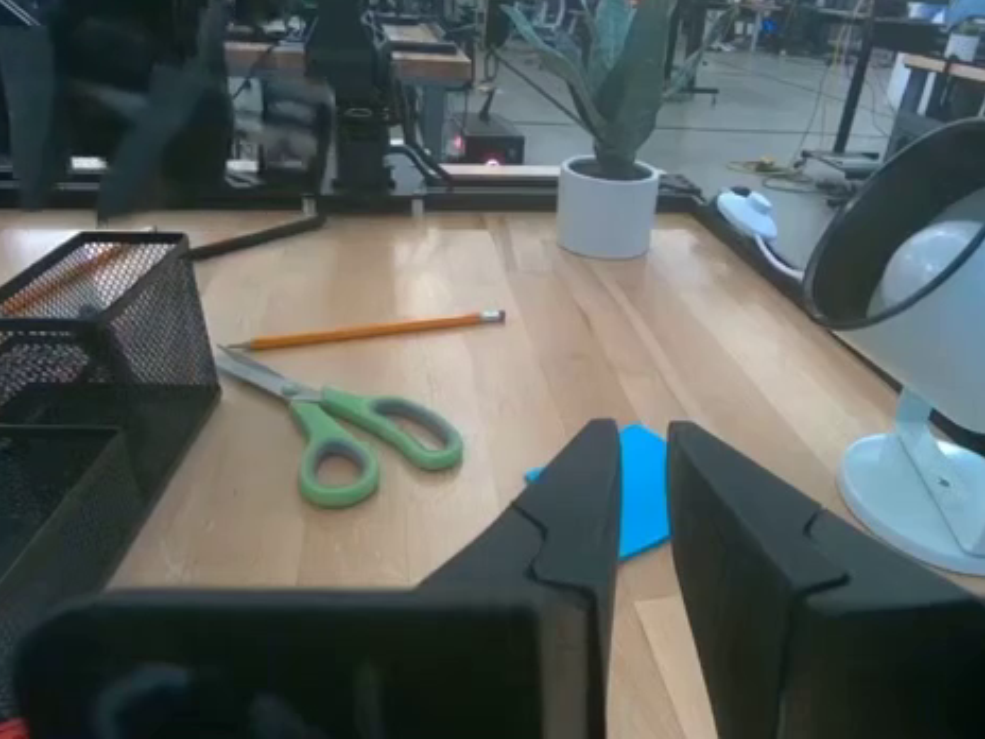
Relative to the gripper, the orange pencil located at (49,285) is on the left.
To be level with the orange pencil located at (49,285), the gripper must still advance 20.0 centimeters.
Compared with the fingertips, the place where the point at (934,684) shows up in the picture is lower.
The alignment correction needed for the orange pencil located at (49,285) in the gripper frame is 24.5 centimeters to the left and 2.2 centimeters down.
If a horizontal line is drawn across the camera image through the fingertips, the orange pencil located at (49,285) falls above it.
